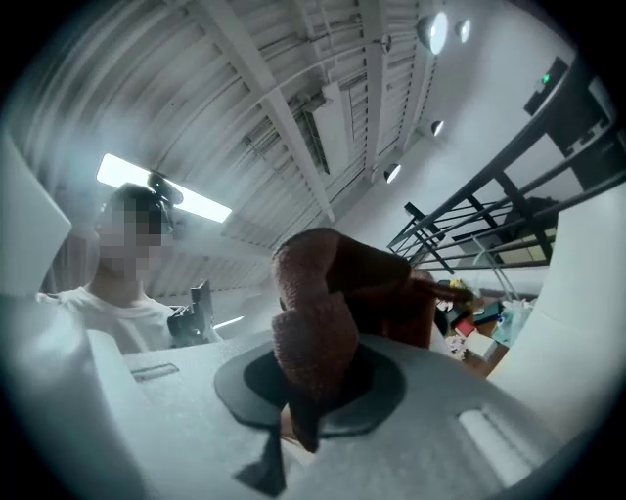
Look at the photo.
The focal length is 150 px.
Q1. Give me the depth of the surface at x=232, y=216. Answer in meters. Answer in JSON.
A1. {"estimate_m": 2.161}

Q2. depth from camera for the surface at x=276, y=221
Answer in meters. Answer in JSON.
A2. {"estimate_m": 3.138}

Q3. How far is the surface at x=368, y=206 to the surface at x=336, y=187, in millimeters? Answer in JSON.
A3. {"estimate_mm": 1341}

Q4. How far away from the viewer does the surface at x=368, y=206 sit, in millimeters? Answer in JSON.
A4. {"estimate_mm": 4522}

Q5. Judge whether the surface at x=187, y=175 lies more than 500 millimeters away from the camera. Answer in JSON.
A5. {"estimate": true}

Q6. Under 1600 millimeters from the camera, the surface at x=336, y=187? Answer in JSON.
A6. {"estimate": false}

